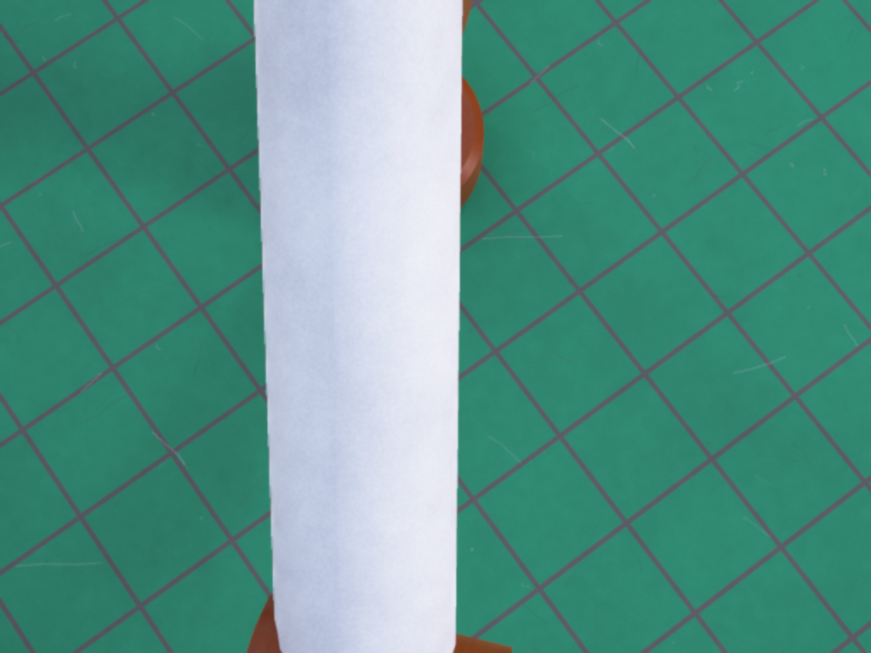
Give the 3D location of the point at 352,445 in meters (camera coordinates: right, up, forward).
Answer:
(-0.019, -0.027, 0.324)

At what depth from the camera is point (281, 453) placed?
33.5 cm

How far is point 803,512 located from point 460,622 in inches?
6.04

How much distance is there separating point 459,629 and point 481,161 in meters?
0.203

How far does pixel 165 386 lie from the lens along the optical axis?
61.8 centimetres

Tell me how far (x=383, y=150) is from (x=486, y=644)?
0.470 ft

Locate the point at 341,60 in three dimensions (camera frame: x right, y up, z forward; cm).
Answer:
(-2.0, 5.6, 29.7)

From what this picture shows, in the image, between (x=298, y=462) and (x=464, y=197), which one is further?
(x=464, y=197)

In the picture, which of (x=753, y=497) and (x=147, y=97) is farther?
(x=147, y=97)

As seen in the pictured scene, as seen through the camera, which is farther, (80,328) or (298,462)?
(80,328)

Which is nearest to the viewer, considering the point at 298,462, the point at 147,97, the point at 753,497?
the point at 298,462

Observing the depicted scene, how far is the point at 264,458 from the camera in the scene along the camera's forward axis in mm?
610

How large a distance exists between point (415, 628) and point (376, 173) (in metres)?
0.113

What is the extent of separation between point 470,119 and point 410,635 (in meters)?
0.316

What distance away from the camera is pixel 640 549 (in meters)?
0.599

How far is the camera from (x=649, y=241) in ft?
2.079

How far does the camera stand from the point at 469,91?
61.6cm

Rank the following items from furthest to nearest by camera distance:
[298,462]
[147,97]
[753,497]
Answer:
[147,97] → [753,497] → [298,462]

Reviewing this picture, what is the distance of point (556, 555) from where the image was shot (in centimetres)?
59.9

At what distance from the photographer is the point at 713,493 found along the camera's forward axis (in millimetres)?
605

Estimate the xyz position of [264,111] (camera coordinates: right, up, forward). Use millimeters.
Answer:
(-38, 47, 312)

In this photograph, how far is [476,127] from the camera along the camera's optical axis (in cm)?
61.1

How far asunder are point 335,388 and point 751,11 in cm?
41.5
